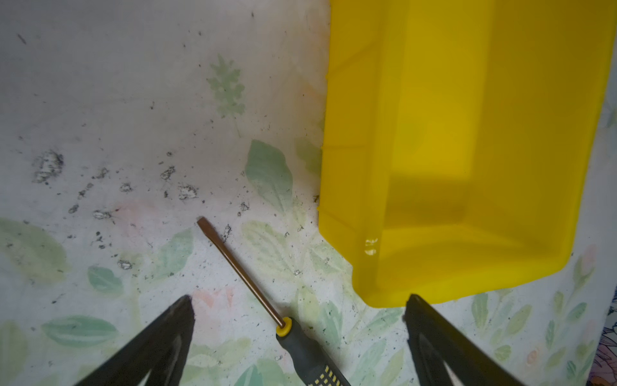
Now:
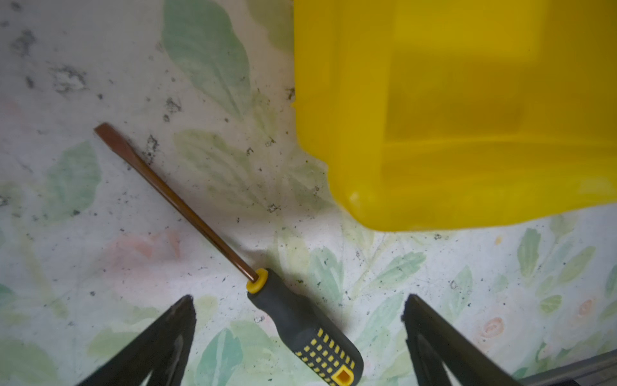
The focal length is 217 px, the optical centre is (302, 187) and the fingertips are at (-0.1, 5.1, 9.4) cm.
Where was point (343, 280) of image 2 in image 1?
[342, 327]
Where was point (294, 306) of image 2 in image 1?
[309, 347]
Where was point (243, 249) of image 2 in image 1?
[274, 302]
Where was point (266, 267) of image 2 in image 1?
[289, 316]
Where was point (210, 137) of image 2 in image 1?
[263, 225]
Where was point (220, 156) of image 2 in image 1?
[268, 237]
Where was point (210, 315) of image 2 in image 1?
[244, 353]
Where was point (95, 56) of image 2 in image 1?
[205, 179]
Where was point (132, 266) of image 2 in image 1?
[198, 313]
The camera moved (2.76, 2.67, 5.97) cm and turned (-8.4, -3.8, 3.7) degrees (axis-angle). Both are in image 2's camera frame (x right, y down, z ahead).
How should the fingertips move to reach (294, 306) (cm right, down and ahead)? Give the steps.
In image 1: (309, 347)
Lens distortion: small
Without the rotation = (309, 347) rotated by (8.4, 3.8, -3.7) degrees = (331, 302)
Parallax in x = 331 - 294 = 37 px
Pixels from centre = 331 - 302 = 29 px
Depth = (focal length · move right - pixels from centre · move ahead) / parallax = (217 · 2.76 - 29 · 5.97) / 37 = (598.92 - 173.13) / 37 = 425.79 / 37 = 11.5 cm
Right of the camera ≈ -0.4 cm
Down from the camera ≈ 5.9 cm
From the fingertips = (right, down, depth) - fingertips = (-0.4, 5.9, 11.5) - (-0.1, 5.1, 9.4) = (-0.3, 0.8, 2.1) cm
Would closing now pinch that exact spot? no
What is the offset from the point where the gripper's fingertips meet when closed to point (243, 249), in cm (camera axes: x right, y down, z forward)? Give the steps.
In image 1: (274, 302)
Lens distortion: small
Without the rotation = (274, 302) rotated by (8.4, 3.8, -3.7) degrees = (296, 264)
Parallax in x = 296 - 243 = 53 px
Pixels from centre = 296 - 302 = -6 px
Depth = (focal length · move right - pixels from centre · move ahead) / parallax = (217 · 2.76 - (-6) · 5.97) / 53 = (598.92 - (-35.82)) / 53 = 634.74 / 53 = 12.0 cm
Right of the camera ≈ -3.3 cm
Down from the camera ≈ 3.2 cm
From the fingertips = (right, down, depth) - fingertips = (-3.3, 3.2, 12.0) - (-0.1, 5.1, 9.4) = (-3.2, -1.9, 2.6) cm
Would closing now pinch that exact spot? no
